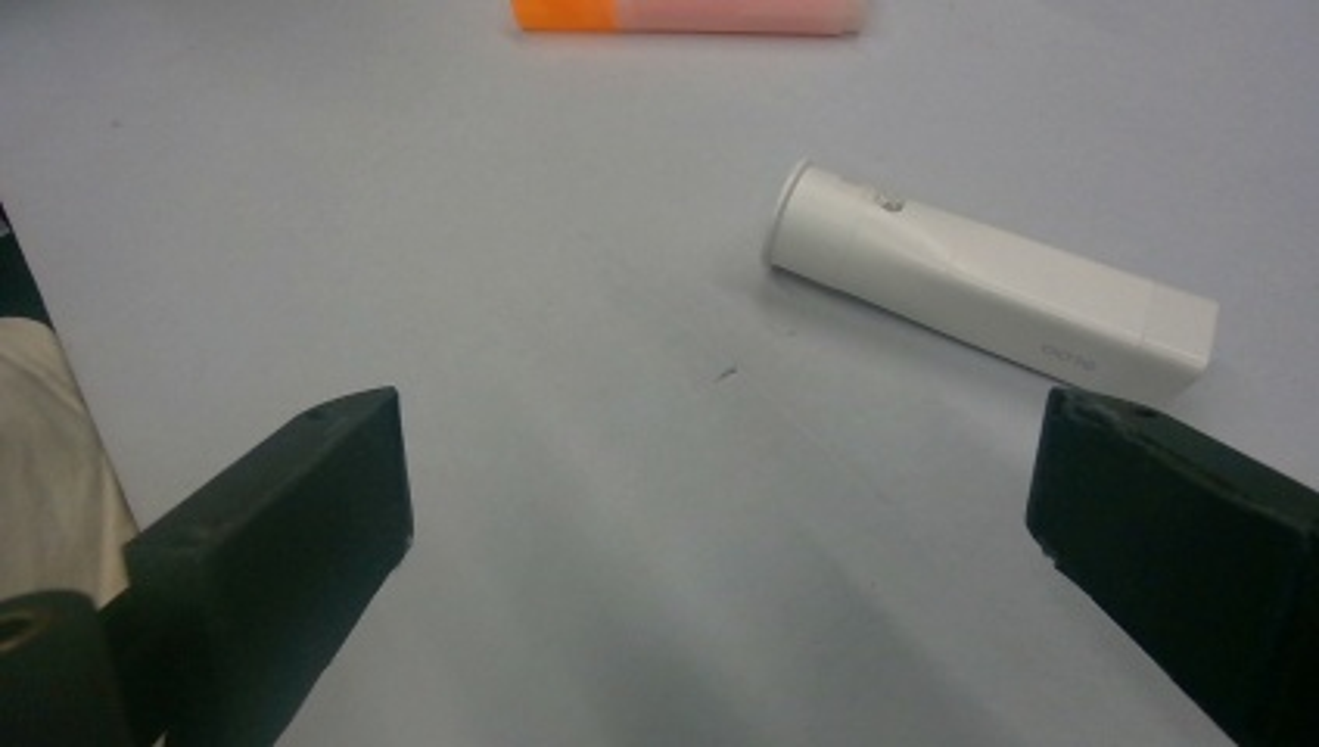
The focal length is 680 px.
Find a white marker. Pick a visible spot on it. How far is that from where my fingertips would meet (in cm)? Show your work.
Where the fingertips would meet: pixel (711, 424), depth ≈ 11.2 cm
White marker: pixel (1087, 322), depth ≈ 13.1 cm
Ahead = object depth − fingertip depth = 13.1 − 11.2 = 1.9 cm
Right of the fingertips ≈ 7.5 cm
Down from the fingertips ≈ -1.8 cm
Straight-line distance = √(ahead² + right² + down²) = √(1.9² + 7.5² + (-1.8)²) = 7.9 cm
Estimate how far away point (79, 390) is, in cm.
16.6
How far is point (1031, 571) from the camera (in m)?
0.127
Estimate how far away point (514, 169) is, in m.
0.196
